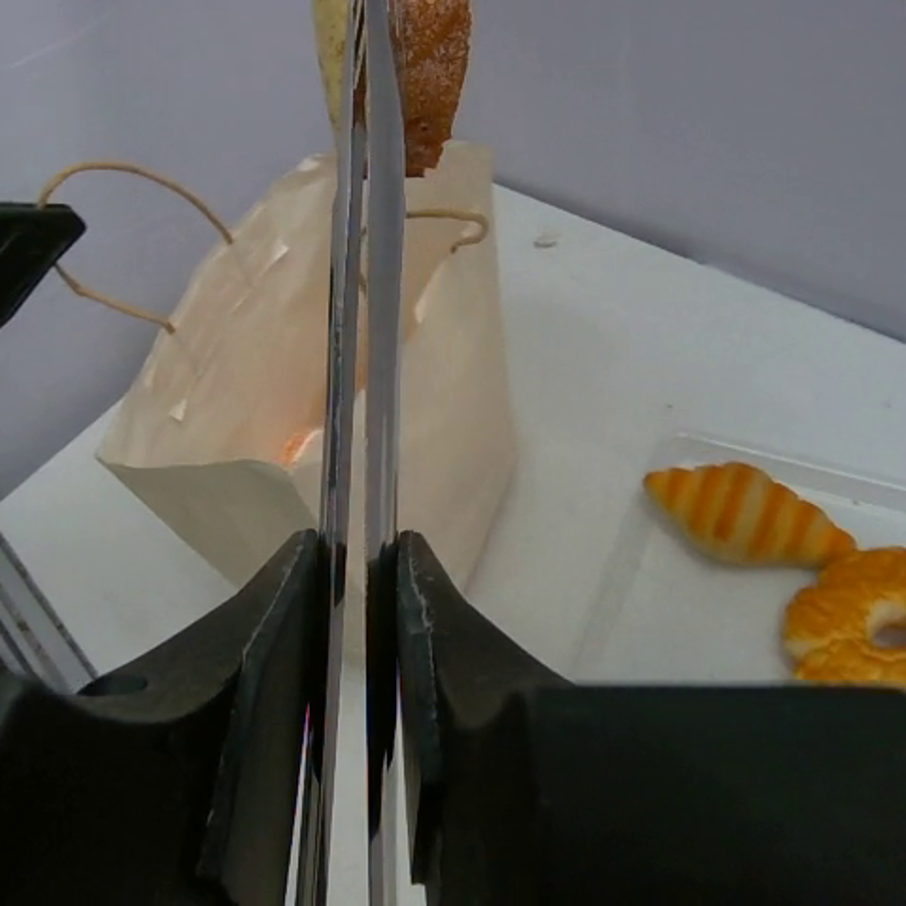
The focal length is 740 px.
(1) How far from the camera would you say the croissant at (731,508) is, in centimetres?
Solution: 54.9 centimetres
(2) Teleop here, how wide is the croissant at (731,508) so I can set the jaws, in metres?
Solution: 0.070 metres
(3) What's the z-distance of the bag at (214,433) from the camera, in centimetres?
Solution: 49.9 centimetres
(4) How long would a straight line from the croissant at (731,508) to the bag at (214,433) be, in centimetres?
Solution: 38.1 centimetres
